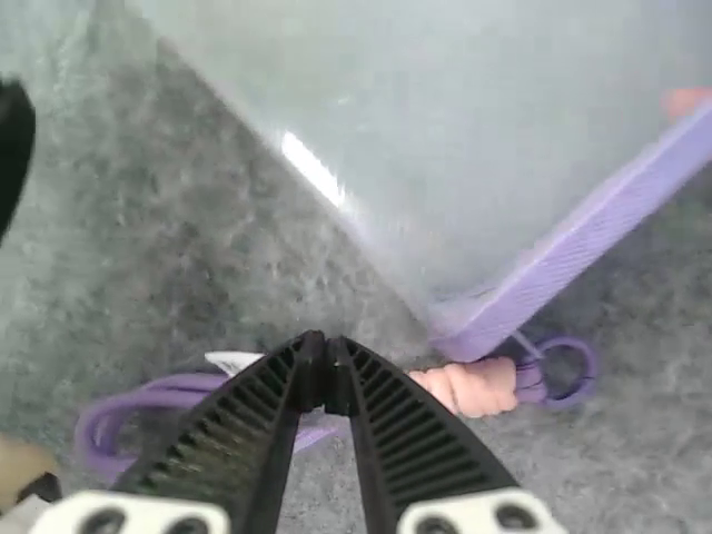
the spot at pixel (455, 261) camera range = 149 mm
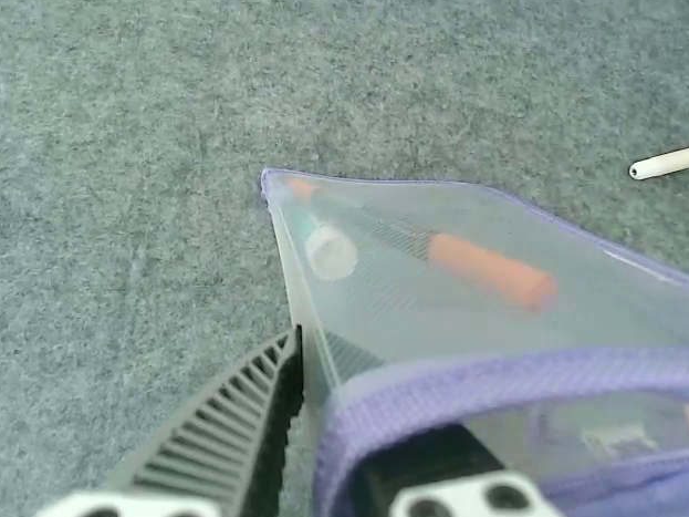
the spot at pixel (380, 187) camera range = 285 mm
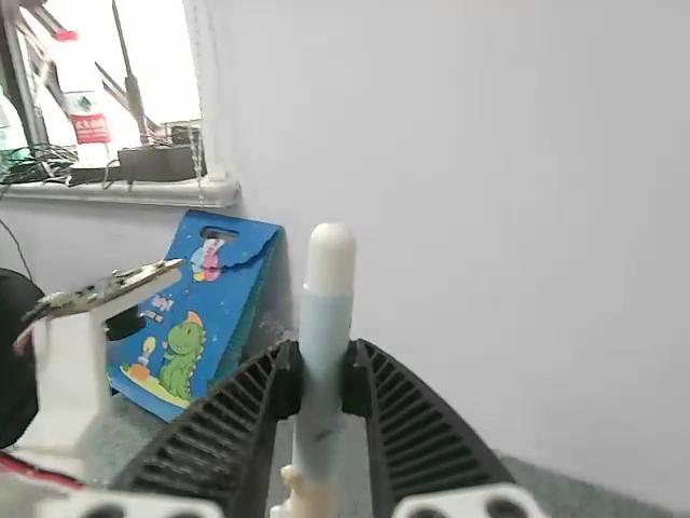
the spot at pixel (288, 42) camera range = 546 mm
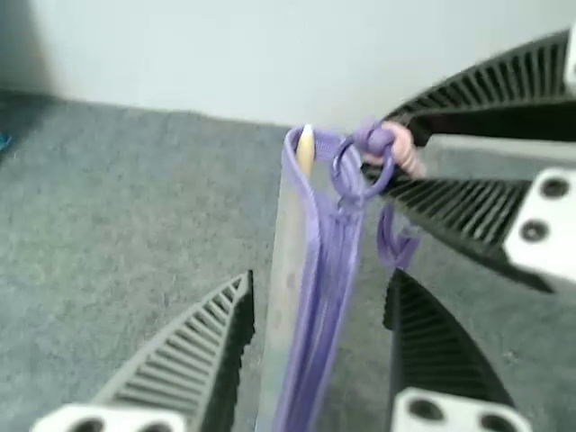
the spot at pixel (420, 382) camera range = 83 mm
